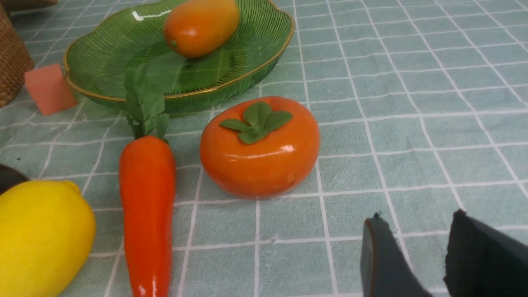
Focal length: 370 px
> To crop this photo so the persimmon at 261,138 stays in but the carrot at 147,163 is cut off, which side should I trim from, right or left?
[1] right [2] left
2
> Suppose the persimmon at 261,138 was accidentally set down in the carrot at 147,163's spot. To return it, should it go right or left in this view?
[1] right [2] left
1
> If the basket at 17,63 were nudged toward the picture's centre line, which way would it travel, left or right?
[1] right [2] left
1
